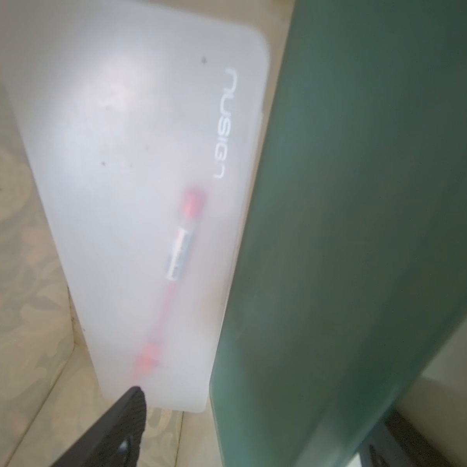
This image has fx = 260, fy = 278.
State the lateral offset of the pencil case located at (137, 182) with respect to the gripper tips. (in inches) 1.8 left
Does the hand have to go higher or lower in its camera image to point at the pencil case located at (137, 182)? up
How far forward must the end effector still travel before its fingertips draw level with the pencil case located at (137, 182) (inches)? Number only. 1.5
